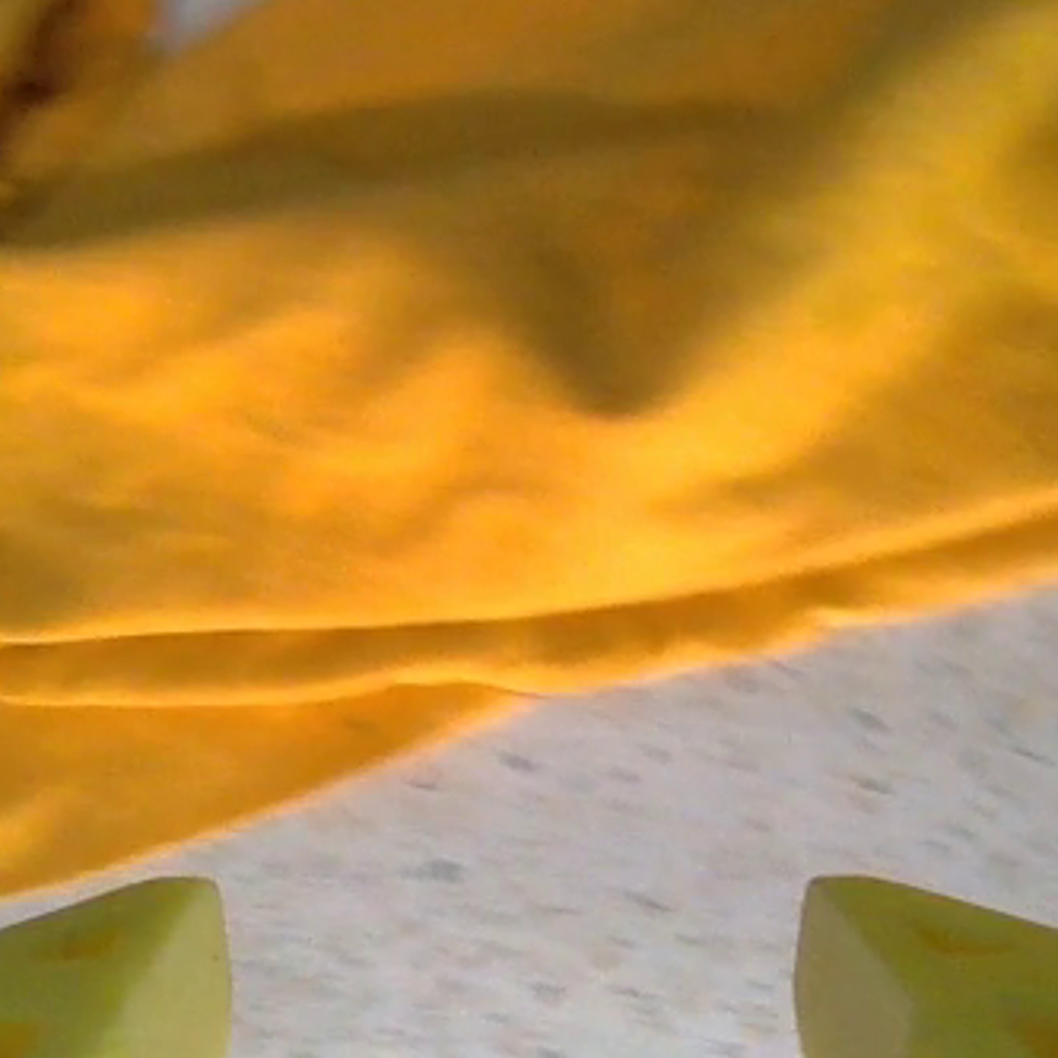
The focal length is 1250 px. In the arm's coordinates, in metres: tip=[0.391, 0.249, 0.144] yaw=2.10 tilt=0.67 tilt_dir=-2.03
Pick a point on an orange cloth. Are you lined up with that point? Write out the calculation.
Orange cloth: pixel (935, 185)
Spot straight below the gripper: (809, 739)
Offset right in the picture ≈ 0.026 m
Offset up in the picture ≈ 0.081 m
Picture right, in the arm's axes = (cos(yaw), sin(yaw)) = (cos(2.10), sin(2.10)) = (-0.505, 0.863)
Picture up, in the arm's axes = (-sin(yaw), cos(yaw)) = (-0.863, -0.505)
Move = offset right × picture right + offset up × picture up = 0.026 × (-0.505, 0.863) + 0.081 × (-0.863, -0.505) = (-0.083, -0.018) m
Target = tip + move = (0.391, 0.249) + (-0.083, -0.018) = (0.308, 0.231) m
Length of the move = √((-0.083)² + (-0.018)²) = 0.085 m
Lined up (within 0.02 m)? 0.085 ≥ 0.02, so no
